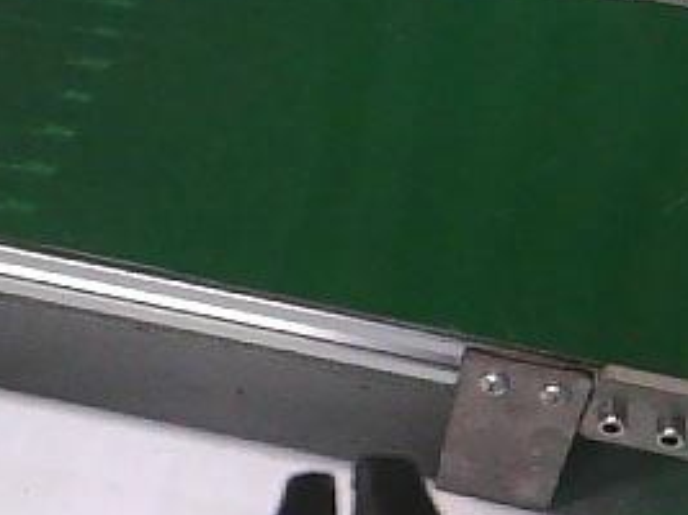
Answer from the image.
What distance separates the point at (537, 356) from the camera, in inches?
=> It's 12.7 in away.
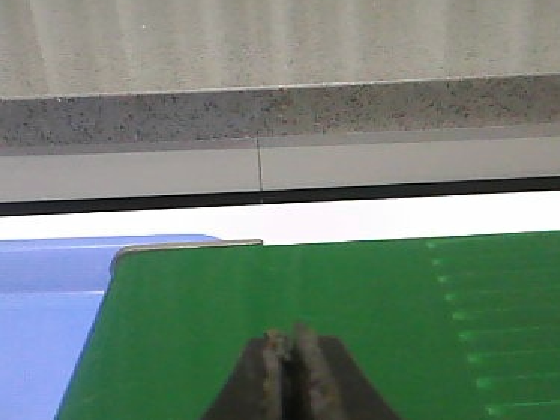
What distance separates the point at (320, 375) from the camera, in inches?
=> It's 4.0 in away.
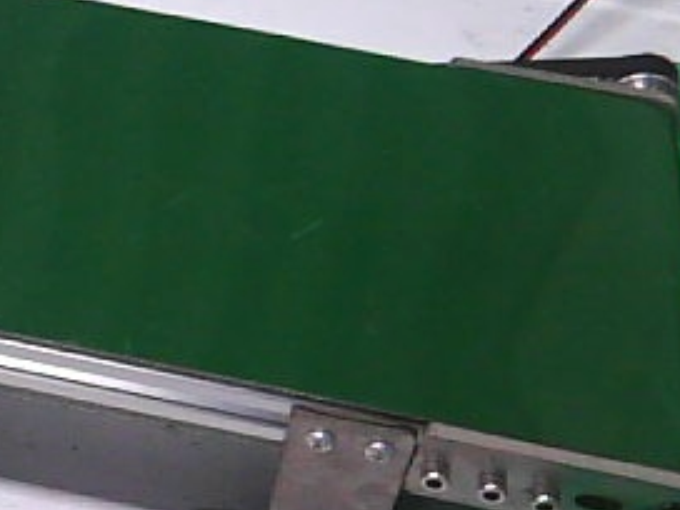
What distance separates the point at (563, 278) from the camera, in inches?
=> It's 14.4 in away.
